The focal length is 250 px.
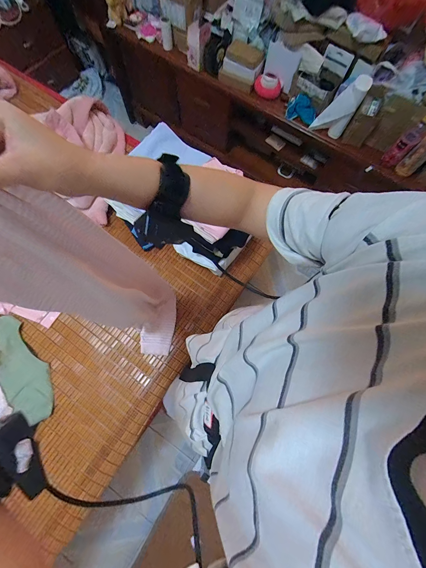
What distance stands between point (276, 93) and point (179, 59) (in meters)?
0.52

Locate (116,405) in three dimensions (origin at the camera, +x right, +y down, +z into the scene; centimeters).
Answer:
(-30.9, 39.1, 80.5)

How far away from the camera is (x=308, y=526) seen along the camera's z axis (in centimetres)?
15.5

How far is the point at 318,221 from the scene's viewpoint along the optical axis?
0.26 metres

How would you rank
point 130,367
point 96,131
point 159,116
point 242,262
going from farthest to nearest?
point 159,116 > point 96,131 > point 242,262 > point 130,367

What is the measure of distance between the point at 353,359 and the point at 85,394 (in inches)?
33.94

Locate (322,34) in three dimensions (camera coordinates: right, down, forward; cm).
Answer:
(41.8, -95.3, 95.7)

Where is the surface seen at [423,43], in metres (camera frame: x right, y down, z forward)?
(0.718, -0.822, 0.855)

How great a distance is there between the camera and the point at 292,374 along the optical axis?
233 mm

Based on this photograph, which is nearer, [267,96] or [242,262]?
[242,262]

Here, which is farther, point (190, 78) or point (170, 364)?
point (190, 78)

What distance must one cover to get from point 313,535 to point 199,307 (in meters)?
0.77

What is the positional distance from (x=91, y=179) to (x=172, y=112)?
5.339ft

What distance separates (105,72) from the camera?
1786 millimetres

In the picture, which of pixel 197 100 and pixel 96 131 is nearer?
pixel 96 131

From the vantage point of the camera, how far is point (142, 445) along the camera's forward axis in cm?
119.3

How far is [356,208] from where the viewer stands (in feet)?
0.78

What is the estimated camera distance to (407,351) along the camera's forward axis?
0.16m

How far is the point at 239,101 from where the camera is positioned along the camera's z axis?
3.951 feet

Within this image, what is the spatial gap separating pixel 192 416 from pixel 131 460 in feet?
3.14

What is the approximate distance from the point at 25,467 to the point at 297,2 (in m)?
1.42

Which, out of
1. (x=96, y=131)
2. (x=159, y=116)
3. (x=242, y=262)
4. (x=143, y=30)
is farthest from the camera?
(x=159, y=116)

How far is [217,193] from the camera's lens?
33.5 centimetres
